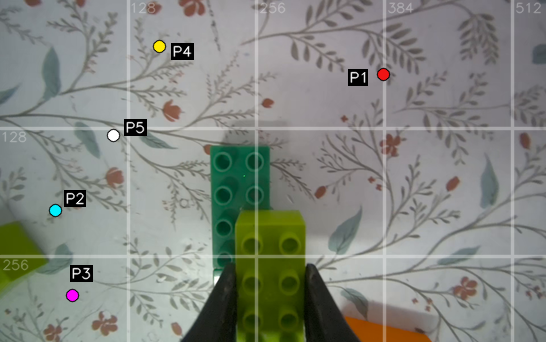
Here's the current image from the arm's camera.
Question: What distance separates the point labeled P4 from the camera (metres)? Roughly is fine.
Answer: 0.11 m, roughly.

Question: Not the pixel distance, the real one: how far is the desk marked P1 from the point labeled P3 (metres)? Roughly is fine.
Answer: 0.24 m or so.

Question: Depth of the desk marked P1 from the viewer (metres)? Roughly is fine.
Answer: Looks like 0.12 m.

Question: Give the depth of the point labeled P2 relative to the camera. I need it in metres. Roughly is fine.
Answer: The depth is 0.12 m.

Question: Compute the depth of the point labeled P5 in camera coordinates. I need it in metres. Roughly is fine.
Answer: 0.12 m from the camera.

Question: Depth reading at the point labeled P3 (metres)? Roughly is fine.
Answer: I'd estimate 0.13 m.

